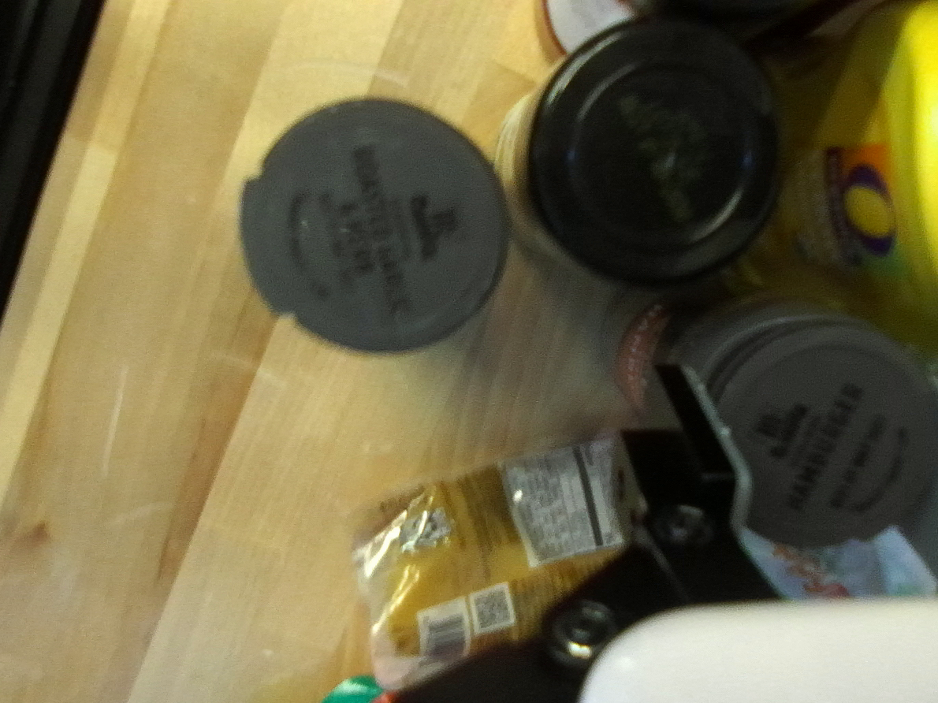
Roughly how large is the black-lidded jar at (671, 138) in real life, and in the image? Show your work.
Actual size ≈ 4.5 cm
Edges: (554, 247), (755, 61)
Apparent size = √((755 - 554)² + (247 - 61)²) = 274 px
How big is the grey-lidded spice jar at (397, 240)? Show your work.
Actual size ≈ 4.1 cm
Edges: (265, 156), (487, 297)
Apparent size = √((487 - 265)² + (297 - 156)²) = 263 px
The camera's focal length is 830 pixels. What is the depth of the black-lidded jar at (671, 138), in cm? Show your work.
Distance from the camera = focal length × actual size / apparent size = 830 × 4.5 / 274 = 13.6 cm
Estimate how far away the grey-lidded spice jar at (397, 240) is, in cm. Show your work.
Distance from the camera = focal length × actual size / apparent size = 830 × 4.1 / 263 = 12.9 cm
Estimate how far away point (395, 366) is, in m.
0.251
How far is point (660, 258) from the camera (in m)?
0.140
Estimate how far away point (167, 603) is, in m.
0.266
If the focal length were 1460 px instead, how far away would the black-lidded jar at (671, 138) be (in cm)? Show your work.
Distance from the camera = focal length × actual size / apparent size = 1460 × 4.5 / 274 = 24.0 cm
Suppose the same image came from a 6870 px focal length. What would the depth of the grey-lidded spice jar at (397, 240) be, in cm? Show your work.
Distance from the camera = focal length × actual size / apparent size = 6870 × 4.1 / 263 = 107.1 cm
